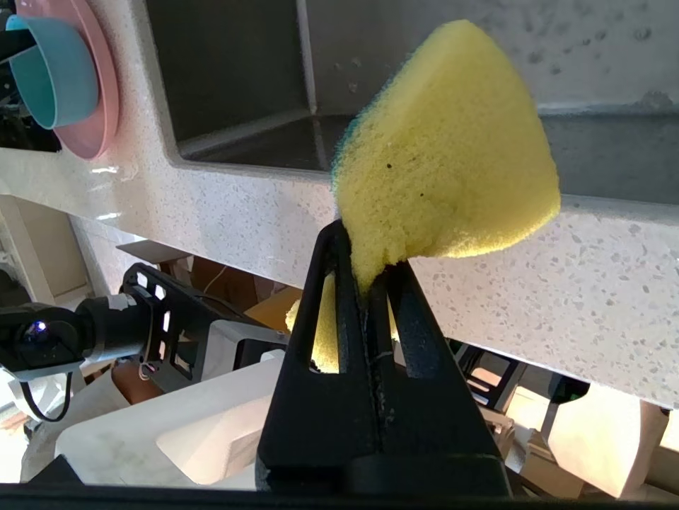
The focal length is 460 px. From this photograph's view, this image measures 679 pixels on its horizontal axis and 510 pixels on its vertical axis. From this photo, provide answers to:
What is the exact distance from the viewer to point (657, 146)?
29.9cm

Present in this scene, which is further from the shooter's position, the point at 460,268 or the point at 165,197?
the point at 165,197

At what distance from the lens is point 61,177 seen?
0.678 meters

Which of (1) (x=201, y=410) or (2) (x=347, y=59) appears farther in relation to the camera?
(2) (x=347, y=59)

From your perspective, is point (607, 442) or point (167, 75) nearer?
point (167, 75)

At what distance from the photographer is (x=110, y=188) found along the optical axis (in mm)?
575

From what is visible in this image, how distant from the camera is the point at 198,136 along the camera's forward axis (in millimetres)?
485

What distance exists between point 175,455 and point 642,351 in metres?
0.294

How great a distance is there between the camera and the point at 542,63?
41.0 centimetres

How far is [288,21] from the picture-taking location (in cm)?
55.6

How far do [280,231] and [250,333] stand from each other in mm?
185

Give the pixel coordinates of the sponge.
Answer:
[445, 148]

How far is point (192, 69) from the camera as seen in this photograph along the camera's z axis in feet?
1.557

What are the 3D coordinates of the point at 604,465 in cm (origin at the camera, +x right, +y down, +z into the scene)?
(55.5, 44.2, 98.9)

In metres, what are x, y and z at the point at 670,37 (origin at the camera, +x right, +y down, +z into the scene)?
(0.245, -0.162, 0.353)

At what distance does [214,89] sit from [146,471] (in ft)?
1.263

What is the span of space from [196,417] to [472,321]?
0.729 ft

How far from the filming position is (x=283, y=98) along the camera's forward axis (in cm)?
56.9
